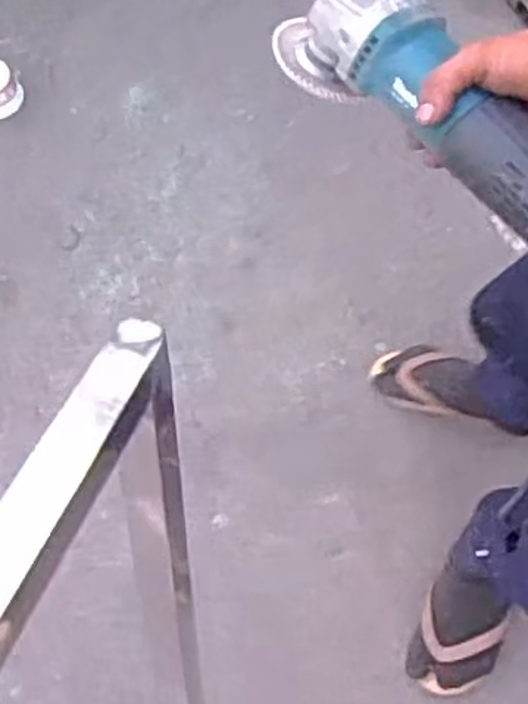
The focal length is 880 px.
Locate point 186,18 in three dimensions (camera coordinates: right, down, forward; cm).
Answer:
(-14.3, -62.4, 157.7)

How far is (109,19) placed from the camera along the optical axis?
1.559 m

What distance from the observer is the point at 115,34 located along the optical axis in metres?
1.553

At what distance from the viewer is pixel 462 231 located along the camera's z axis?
1488 millimetres

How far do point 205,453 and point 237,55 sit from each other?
0.713 meters

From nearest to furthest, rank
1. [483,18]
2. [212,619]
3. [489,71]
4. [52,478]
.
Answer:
[52,478], [489,71], [212,619], [483,18]

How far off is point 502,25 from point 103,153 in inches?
28.77

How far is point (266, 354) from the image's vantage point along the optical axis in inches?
56.25

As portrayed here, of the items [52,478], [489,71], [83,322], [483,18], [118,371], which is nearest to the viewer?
[52,478]

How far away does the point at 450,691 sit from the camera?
1.188 meters

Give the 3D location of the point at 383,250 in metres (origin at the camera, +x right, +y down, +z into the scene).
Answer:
(0.195, -0.172, 1.491)

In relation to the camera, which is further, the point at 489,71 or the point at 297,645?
the point at 297,645

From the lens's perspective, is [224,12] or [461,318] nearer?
[461,318]

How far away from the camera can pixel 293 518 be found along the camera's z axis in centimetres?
135.2

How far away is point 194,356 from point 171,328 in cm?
5.7

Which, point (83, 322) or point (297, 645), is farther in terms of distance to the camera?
point (83, 322)

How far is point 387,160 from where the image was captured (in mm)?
1501

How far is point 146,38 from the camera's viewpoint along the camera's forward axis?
1.557 metres

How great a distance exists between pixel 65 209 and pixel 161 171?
0.180m

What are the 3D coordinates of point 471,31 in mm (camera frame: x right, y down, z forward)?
(361, -560, 1529)

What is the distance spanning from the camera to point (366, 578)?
131.6 cm

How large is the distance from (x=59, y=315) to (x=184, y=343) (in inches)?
8.01

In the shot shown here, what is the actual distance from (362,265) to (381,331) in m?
0.115
